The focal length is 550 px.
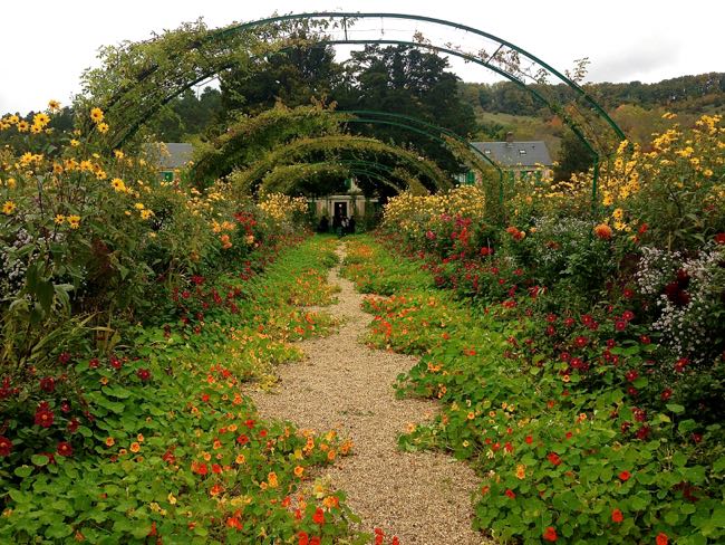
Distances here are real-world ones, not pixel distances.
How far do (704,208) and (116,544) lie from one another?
4011mm

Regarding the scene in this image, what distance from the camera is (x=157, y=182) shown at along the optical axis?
5.35 meters

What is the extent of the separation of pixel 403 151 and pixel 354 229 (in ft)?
30.9

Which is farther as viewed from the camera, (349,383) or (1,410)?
(349,383)

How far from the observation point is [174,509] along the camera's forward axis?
2.30m

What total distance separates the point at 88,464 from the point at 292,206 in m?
18.3

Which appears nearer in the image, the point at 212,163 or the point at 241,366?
the point at 241,366

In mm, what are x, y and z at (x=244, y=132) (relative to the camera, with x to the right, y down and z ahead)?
(-2072, -2465, 9719)

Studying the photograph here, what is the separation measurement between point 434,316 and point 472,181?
43.9ft

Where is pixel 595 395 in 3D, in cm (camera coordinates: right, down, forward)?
(140, 74, 332)

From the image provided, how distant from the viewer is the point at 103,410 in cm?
293

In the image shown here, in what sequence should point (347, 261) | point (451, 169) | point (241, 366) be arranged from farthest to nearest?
point (451, 169)
point (347, 261)
point (241, 366)

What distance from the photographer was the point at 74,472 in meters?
2.39

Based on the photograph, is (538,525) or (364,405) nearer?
(538,525)

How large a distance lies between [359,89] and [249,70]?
83.8 ft

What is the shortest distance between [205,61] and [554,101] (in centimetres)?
443

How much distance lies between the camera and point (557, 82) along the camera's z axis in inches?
283

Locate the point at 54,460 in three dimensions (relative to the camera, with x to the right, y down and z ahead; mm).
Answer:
(-1357, 827, 2428)

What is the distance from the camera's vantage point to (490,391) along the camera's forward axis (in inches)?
144

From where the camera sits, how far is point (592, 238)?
15.5ft

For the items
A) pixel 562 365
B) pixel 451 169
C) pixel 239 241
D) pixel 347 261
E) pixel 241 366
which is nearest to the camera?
pixel 562 365

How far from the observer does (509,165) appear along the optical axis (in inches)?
431

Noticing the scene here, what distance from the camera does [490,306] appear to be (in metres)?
5.82
